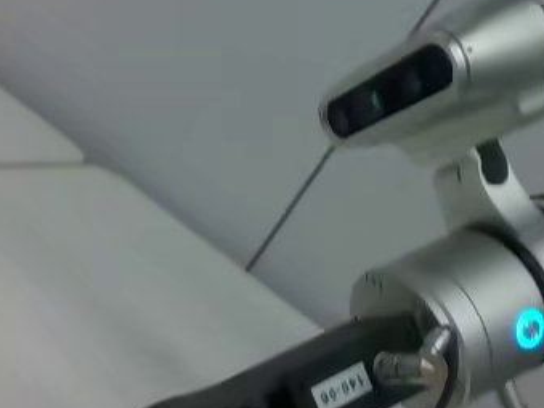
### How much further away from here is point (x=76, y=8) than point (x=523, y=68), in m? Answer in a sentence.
The additional distance from the camera to point (x=76, y=8), beyond point (x=523, y=68), is 0.455 meters.

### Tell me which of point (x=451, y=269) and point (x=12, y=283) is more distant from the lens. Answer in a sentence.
Given point (x=451, y=269) and point (x=12, y=283), the farther one from the lens is point (x=12, y=283).

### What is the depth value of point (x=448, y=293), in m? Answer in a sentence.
Along the camera's viewing axis, point (x=448, y=293) is 0.371 meters out.

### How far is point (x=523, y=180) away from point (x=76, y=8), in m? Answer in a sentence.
A straight line from point (x=523, y=180) to point (x=76, y=8) would be 0.396 meters long.

